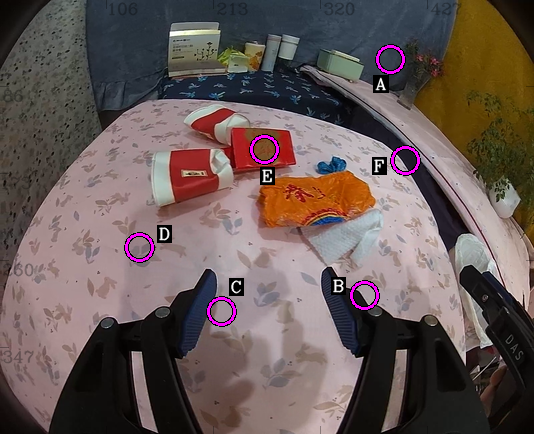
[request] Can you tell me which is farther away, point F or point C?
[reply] Point F.
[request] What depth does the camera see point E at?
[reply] 25.3 centimeters.
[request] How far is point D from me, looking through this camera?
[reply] 17.7 centimeters.
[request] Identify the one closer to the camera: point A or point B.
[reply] Point B.
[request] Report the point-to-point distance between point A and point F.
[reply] 76.3 centimeters.
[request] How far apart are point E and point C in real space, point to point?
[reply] 19.5 centimeters.
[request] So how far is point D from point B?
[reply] 24.0 centimeters.
